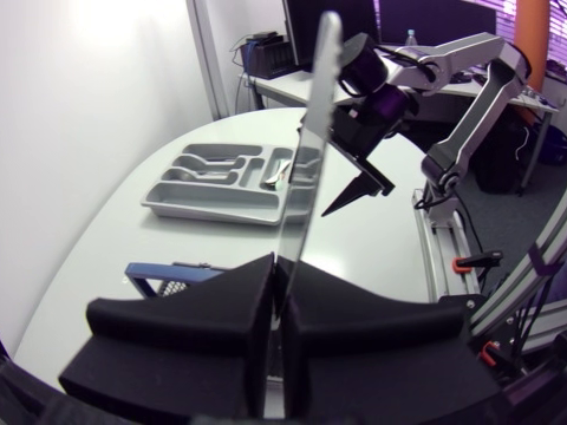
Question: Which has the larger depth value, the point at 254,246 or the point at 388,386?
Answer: point at 254,246

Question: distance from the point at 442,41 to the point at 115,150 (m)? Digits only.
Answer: 1.931

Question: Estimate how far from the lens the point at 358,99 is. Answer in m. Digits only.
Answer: 0.304

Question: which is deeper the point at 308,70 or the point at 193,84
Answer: point at 308,70

